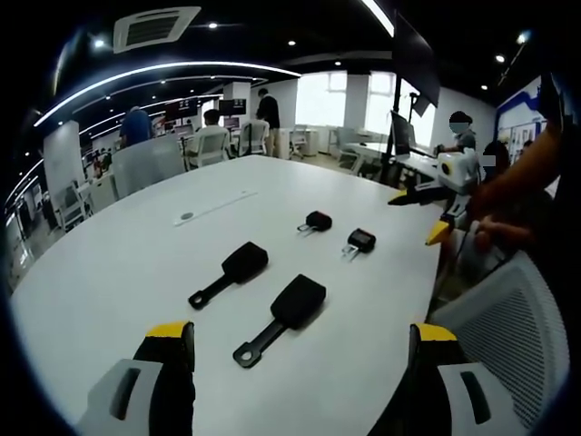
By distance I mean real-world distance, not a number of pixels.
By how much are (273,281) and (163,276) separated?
0.211 metres

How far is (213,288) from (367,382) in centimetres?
25.7

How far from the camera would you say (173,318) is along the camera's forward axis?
0.223 meters

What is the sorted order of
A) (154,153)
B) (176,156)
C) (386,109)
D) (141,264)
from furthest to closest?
1. (386,109)
2. (176,156)
3. (154,153)
4. (141,264)

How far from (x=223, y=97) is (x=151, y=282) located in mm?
6667

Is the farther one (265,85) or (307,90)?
(265,85)

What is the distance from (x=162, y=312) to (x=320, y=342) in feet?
0.796

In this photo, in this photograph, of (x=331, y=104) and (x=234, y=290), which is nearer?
(x=234, y=290)

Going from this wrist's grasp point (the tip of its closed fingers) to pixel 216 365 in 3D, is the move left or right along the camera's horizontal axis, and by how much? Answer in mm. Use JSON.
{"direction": "left", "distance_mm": 105}

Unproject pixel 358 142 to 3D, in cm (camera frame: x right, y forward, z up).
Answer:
(89.1, 260.4, 137.0)

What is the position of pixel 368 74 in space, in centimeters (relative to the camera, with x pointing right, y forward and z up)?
(161.7, 319.4, 370.8)

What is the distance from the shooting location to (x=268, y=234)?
1.363ft

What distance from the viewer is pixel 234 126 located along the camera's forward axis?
3414 millimetres

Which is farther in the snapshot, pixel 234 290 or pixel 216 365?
pixel 234 290

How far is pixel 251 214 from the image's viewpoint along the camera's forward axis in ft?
1.588

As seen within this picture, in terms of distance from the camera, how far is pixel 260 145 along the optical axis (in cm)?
290.8

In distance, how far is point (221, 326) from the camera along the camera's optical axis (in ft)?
0.745

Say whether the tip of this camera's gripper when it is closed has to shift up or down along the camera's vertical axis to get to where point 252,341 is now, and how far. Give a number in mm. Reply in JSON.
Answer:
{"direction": "down", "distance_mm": 79}

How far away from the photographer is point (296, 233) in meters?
0.423

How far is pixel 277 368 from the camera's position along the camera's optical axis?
18.6cm

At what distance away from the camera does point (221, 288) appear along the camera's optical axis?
0.281 metres

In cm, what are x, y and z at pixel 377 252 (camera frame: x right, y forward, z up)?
(16.2, 37.7, -4.3)

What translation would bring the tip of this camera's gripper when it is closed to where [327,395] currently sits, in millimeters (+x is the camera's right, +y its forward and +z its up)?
(28, 42, -124)

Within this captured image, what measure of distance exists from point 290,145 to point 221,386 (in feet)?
15.527

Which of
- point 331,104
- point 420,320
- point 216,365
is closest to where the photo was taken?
point 216,365

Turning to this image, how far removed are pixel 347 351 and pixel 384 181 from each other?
3.206ft

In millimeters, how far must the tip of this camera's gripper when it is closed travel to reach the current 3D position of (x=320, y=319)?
149
